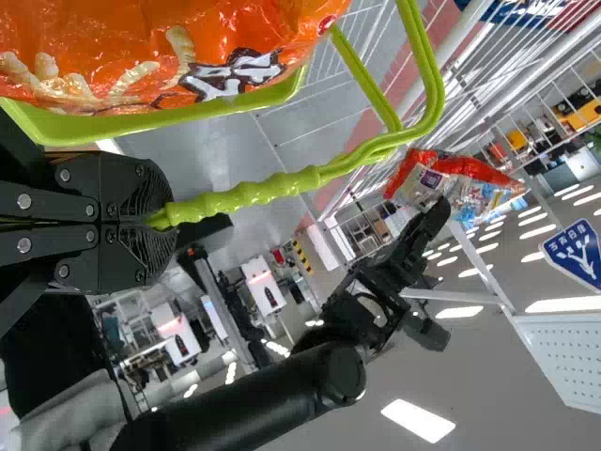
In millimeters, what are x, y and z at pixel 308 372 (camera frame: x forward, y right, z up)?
(403, 9, -165)

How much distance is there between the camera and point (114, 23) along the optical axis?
12.9 centimetres

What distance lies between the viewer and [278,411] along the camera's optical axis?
372mm

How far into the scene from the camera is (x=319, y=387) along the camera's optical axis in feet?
1.29

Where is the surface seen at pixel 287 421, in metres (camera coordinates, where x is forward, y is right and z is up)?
(0.377, -0.012, -0.205)

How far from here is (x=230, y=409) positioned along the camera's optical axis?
35.7cm

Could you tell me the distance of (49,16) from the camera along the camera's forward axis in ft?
0.40

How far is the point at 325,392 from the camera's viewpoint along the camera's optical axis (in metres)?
0.39

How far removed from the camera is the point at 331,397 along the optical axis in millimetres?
397

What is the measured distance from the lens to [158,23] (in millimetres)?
133

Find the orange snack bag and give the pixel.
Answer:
(168, 48)
